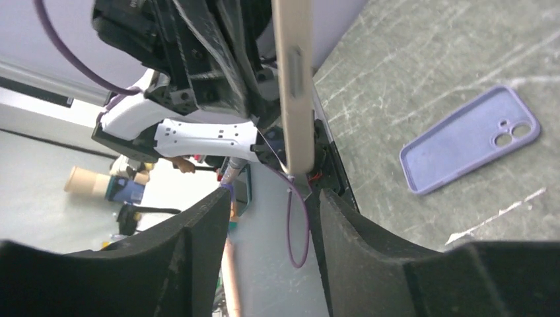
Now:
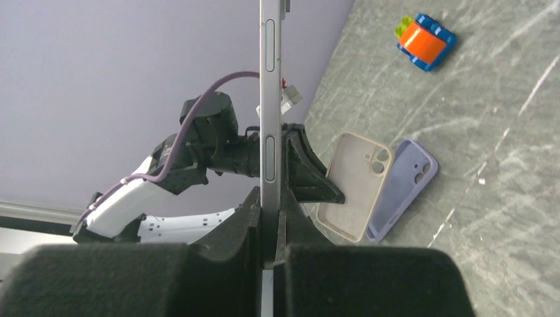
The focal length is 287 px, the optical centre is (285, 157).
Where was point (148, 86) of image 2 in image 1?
out of view
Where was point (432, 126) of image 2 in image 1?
[548, 76]
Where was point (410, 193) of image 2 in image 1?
[484, 155]
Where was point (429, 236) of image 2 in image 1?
[493, 209]
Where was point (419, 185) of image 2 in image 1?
[503, 149]
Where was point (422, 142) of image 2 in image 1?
[524, 95]
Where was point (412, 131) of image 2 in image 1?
[512, 76]
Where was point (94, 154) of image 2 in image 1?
hidden
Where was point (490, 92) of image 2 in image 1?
out of view
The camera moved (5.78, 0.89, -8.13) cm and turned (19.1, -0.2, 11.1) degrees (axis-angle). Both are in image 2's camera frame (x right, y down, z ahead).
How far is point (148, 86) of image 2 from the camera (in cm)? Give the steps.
Same point in image 1: out of view, so can't triangulate
Estimated depth ≈ 69.4 cm
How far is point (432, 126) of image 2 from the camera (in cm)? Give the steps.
Same point in image 1: (548, 76)
Lens distortion: small
Without the rotation = (548, 76) rotated by (-19.1, 0.2, -11.1) degrees = (523, 127)
Disparity in x = 523 - 432 = 91 px
Pixels from centre = 523 - 285 = 238 px
Depth = (focal length * move right - pixels from centre * move ahead) / disparity = (287 * 5.78 - 238 * (-8.13)) / 91 = (1658.86 - (-1934.94)) / 91 = 3593.8 / 91 = 39.5 cm
